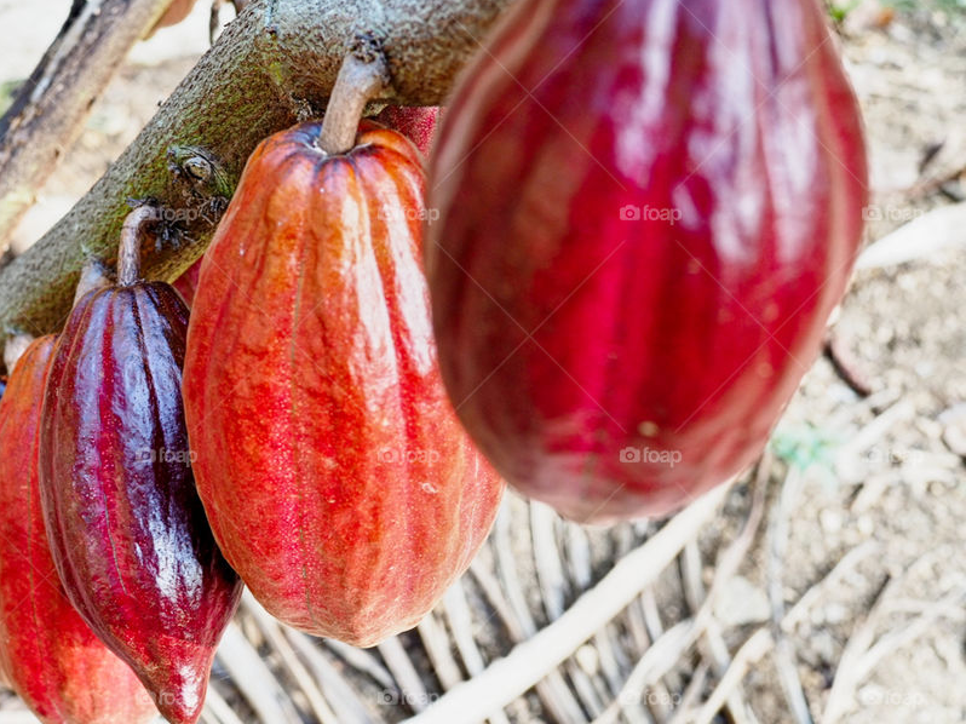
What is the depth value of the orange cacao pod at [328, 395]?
52 cm
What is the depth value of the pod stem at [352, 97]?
51 cm
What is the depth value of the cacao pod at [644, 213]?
41 cm
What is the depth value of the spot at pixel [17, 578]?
66 cm
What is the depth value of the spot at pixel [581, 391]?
42 cm
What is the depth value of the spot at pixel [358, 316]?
51 cm
